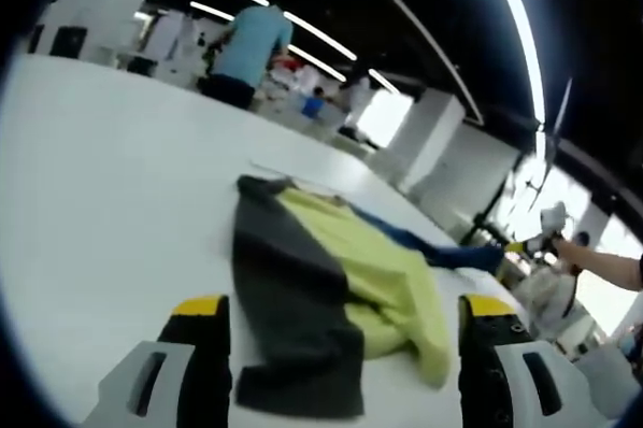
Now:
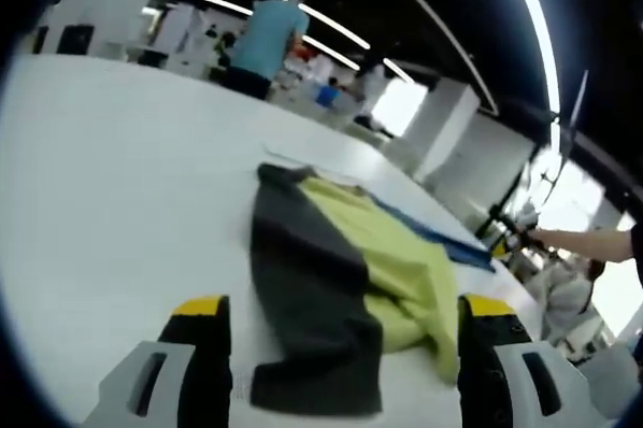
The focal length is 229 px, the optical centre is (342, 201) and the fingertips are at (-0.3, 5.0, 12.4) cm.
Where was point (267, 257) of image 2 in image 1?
[247, 269]
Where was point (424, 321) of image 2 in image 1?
[404, 327]
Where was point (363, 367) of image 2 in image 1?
[346, 373]
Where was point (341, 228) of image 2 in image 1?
[319, 239]
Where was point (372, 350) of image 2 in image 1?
[354, 356]
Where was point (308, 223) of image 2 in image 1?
[287, 234]
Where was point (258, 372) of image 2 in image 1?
[244, 376]
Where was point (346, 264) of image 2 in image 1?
[325, 273]
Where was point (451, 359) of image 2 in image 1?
[433, 363]
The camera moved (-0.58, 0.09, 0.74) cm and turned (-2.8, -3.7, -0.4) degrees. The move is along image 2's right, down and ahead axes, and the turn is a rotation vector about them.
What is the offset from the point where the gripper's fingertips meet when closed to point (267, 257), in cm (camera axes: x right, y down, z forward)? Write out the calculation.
Match in image 1: (247, 269)
Lens distortion: small
Without the rotation = (247, 269) rotated by (2.8, 3.7, 0.4) degrees = (265, 255)
Shift in x = 265 - 267 = -2 px, too small to triangulate
Estimated depth ≈ 18.6 cm
Right of the camera ≈ -6.5 cm
Down from the camera ≈ 4.8 cm
From the fingertips = (right, down, depth) - fingertips = (-6.5, 4.8, 18.6) - (-0.3, 5.0, 12.4) = (-6.2, -0.2, 6.2) cm
Is that point where the fingertips would close? no
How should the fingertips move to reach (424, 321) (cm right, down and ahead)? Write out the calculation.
Match in image 1: (404, 327)
Lens distortion: too large to triangulate
Estimated depth ≈ 18.3 cm
Right of the camera ≈ 7.6 cm
Down from the camera ≈ 11.1 cm
From the fingertips = (right, down, depth) - fingertips = (7.6, 11.1, 18.3) - (-0.3, 5.0, 12.4) = (7.9, 6.1, 5.9) cm
Is that point where the fingertips would close? no
